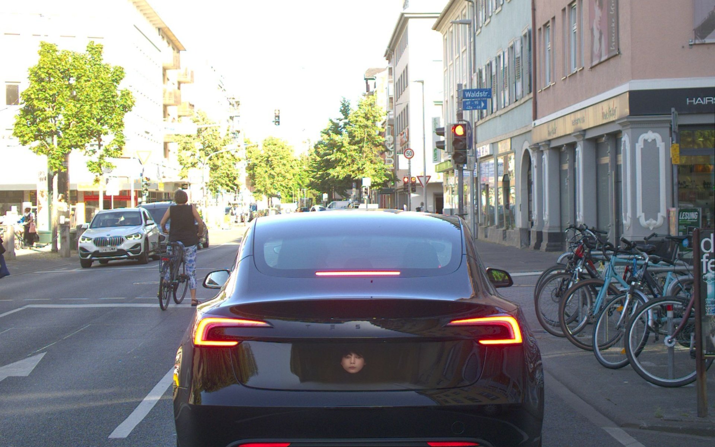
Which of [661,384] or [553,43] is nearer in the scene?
[661,384]

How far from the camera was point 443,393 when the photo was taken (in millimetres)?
5802

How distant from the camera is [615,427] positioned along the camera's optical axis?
8729 mm

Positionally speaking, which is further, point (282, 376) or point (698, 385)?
point (698, 385)

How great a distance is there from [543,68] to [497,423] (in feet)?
117

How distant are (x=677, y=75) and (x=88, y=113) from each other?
80.3 feet

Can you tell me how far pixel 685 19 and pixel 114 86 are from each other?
31.8m

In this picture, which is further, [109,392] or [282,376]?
[109,392]

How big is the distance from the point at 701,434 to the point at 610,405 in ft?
4.31

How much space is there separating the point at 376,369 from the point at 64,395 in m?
5.10

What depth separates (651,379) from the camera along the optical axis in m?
9.96

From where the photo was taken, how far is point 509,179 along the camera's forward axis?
48.7 m

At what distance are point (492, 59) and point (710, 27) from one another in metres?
26.6

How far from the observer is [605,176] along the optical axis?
32.3 m

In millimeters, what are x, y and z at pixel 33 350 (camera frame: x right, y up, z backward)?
(-3434, -1396, -13612)

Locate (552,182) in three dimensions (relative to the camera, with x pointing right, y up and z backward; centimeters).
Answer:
(603, 111, -3903)

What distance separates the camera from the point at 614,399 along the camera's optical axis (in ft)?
31.9

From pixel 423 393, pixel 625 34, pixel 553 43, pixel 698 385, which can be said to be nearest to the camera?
pixel 423 393

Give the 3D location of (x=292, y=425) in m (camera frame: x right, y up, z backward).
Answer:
(-0.28, -0.92, -5.74)

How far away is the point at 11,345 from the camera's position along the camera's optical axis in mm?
14042

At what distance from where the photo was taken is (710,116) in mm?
26815

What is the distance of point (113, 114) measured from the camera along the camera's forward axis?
52164 mm

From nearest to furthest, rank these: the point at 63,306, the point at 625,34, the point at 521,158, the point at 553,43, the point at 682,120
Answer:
the point at 63,306, the point at 682,120, the point at 625,34, the point at 553,43, the point at 521,158
